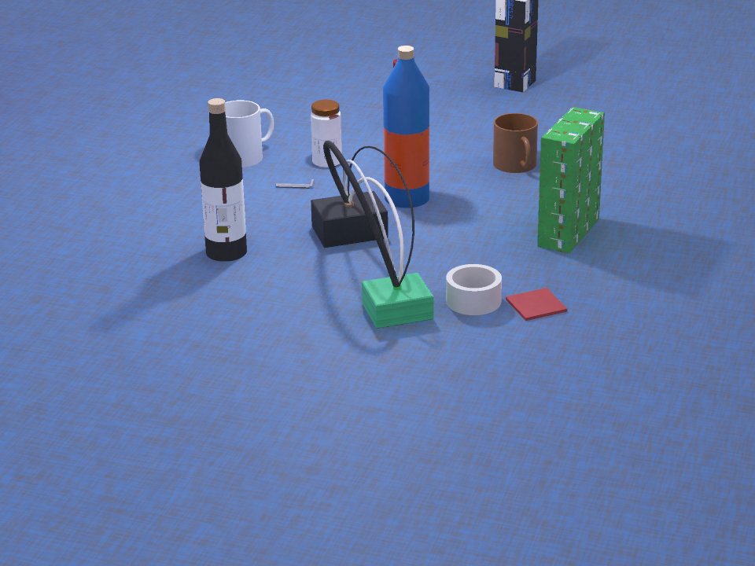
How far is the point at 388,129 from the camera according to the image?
330.4 centimetres

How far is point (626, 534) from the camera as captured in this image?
2.467m

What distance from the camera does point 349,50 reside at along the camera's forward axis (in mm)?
4078

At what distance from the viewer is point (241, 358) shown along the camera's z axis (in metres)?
2.894

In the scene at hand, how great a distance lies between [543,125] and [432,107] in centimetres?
25.3

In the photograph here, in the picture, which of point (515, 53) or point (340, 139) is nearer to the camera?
point (340, 139)

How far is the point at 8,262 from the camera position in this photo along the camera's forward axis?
3.201 meters

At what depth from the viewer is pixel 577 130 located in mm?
3133

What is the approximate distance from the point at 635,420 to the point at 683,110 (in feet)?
3.979

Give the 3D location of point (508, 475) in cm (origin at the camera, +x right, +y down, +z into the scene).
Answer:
(19.5, 28.7, 259.4)

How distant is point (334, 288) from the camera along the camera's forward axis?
3095 mm

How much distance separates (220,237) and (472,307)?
0.494 meters

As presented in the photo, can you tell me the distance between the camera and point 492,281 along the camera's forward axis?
3048 millimetres

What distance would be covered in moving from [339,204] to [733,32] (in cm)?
135.2

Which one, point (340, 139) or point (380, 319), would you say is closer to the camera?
point (380, 319)

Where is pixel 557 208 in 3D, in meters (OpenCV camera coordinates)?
(0.326, -0.135, 3.163)

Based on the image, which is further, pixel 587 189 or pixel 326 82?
pixel 326 82
